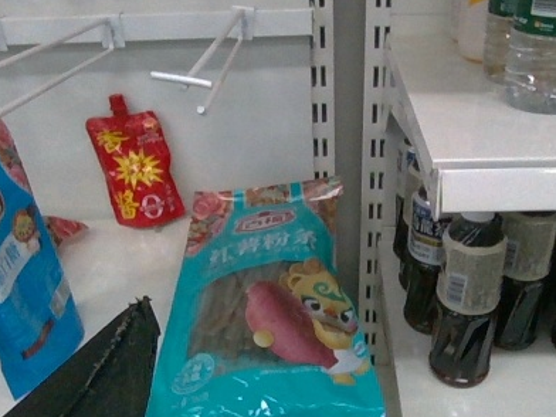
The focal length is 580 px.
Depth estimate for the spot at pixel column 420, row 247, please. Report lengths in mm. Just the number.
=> 606
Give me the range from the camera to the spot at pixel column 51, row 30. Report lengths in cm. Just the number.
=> 65.3
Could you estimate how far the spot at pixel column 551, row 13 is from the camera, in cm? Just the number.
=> 39.5
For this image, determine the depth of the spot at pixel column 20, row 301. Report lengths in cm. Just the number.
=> 52.4
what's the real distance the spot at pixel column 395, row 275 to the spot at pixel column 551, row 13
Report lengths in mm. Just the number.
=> 434
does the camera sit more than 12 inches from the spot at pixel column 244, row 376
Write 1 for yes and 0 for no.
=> 1
